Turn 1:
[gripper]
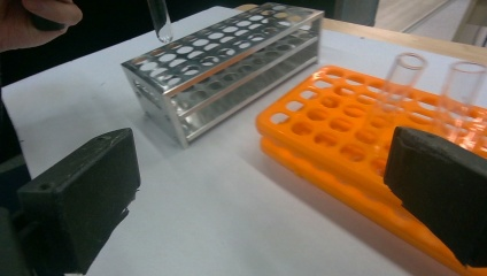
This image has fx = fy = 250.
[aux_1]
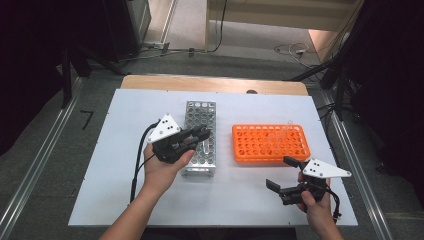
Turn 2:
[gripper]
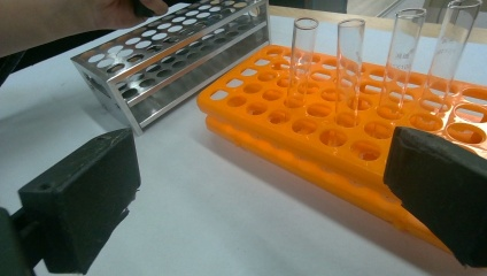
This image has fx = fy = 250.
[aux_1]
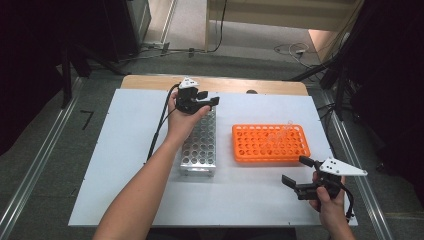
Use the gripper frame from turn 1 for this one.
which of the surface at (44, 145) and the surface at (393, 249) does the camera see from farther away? That's the surface at (44, 145).
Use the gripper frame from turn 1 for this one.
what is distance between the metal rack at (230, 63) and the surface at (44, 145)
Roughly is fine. roughly 253 mm
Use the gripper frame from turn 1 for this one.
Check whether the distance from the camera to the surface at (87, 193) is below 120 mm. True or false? True.
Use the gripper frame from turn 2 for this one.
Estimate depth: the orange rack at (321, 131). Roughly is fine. About 177 mm.
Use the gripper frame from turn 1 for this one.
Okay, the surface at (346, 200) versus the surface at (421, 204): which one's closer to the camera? The surface at (421, 204) is nearer the lens.
